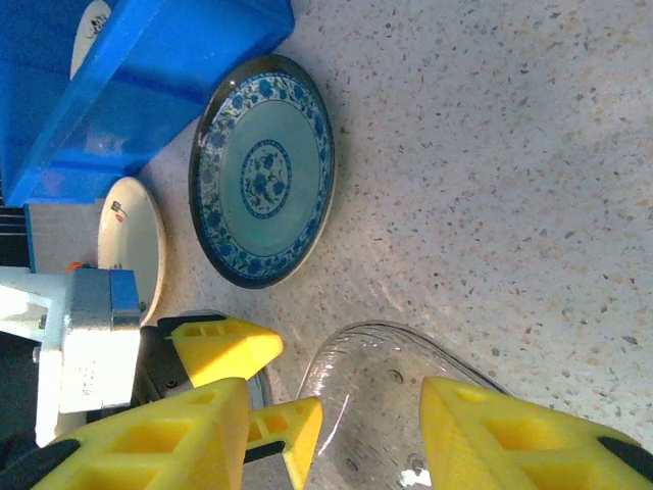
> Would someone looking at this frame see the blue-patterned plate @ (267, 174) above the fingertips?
yes
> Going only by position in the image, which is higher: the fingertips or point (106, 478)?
the fingertips
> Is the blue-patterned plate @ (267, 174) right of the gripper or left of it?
left
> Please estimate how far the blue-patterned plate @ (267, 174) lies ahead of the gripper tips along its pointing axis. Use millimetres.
around 198 mm
